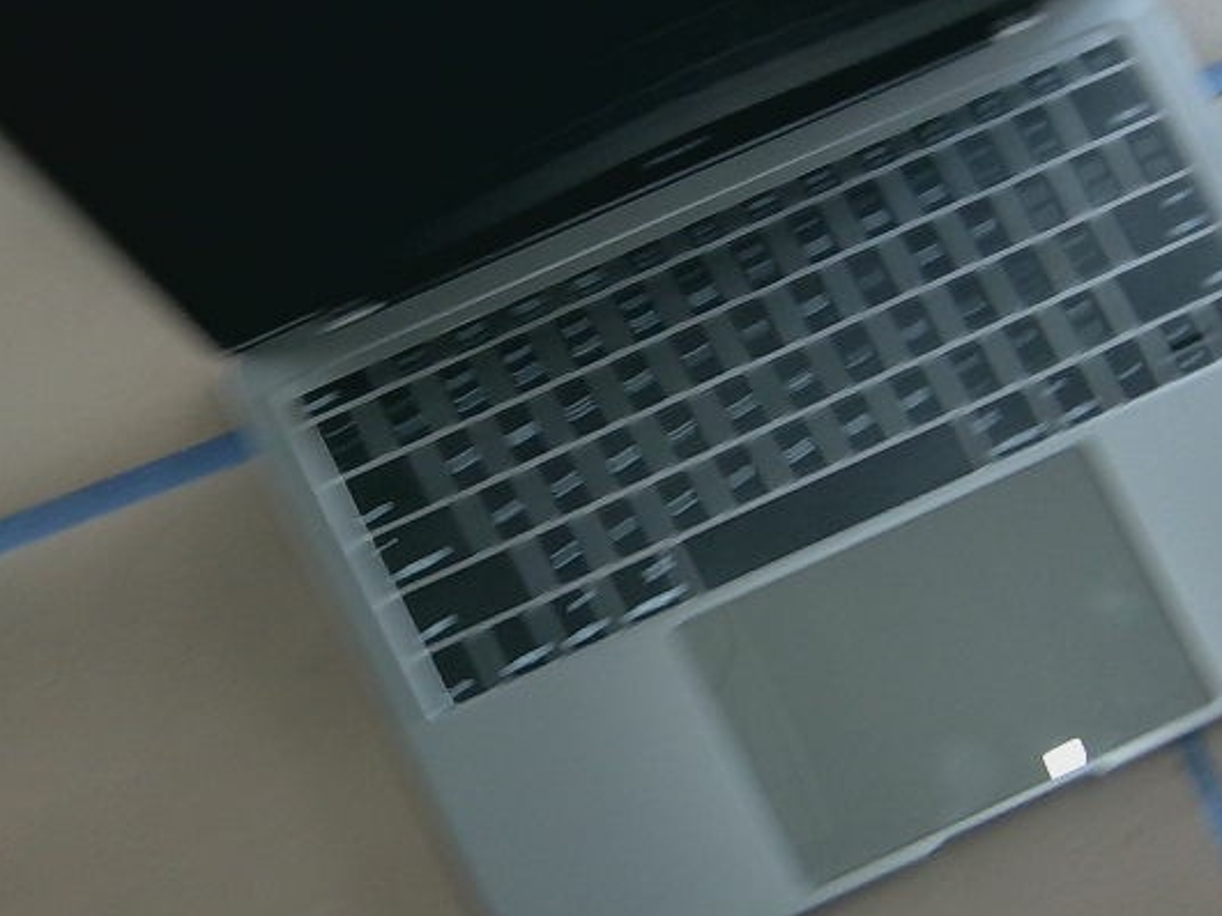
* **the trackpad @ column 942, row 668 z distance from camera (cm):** 31.4
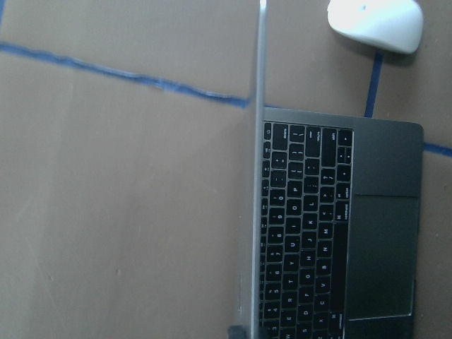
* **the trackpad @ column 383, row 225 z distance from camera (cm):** 35.2
